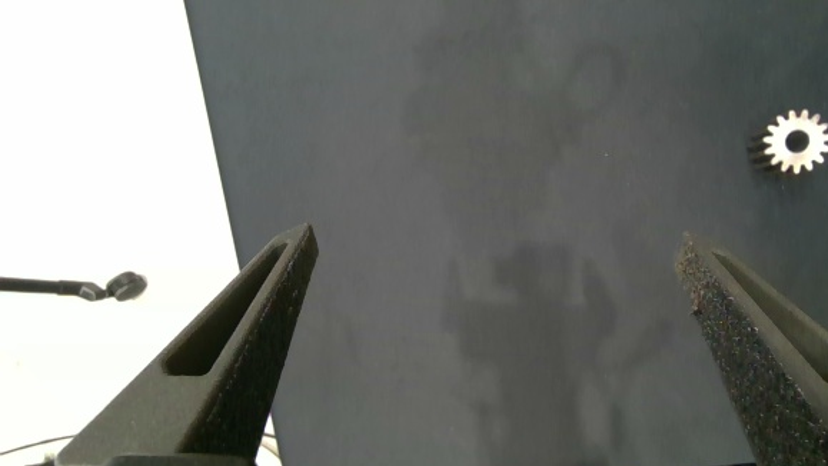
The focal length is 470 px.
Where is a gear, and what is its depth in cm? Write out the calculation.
Pixel: (792, 147)
Edge pixels: (770, 124), (818, 162)
Apparent span = √((818 − 770)² + (162 − 124)²) = 61 px
True span ≈ 4.1 cm
Depth = focal length × true span ÷ apparent span = 470 × 4.1 ÷ 61 = 31.6 cm
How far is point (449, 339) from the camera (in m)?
0.380
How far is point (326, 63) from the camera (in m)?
0.377
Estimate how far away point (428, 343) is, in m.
0.383
